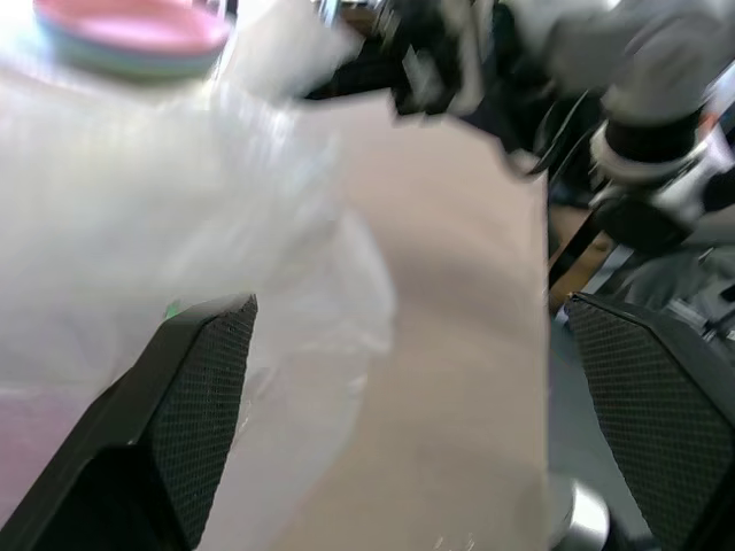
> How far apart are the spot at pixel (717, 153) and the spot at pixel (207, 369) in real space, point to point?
367 millimeters
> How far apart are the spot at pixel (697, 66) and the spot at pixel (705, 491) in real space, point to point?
249 millimeters
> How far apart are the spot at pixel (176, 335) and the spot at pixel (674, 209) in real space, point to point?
343 millimeters
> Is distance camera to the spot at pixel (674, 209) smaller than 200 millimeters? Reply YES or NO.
NO
